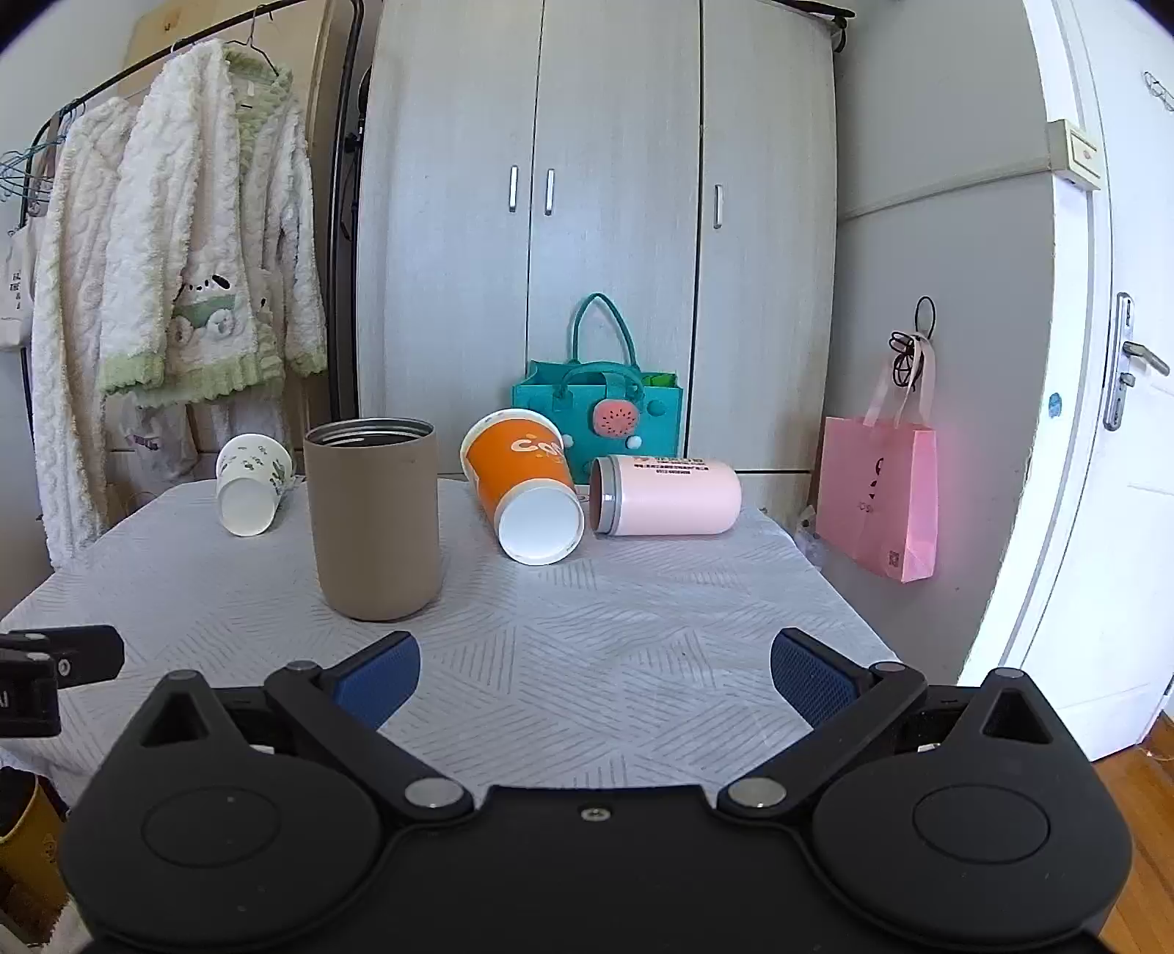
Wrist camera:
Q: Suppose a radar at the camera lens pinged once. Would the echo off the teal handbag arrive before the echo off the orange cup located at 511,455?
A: no
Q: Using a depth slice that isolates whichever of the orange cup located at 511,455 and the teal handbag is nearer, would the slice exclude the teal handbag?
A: yes
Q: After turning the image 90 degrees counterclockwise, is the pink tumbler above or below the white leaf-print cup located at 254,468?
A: above
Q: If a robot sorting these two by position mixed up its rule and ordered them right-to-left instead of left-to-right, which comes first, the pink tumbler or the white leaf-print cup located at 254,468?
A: the pink tumbler
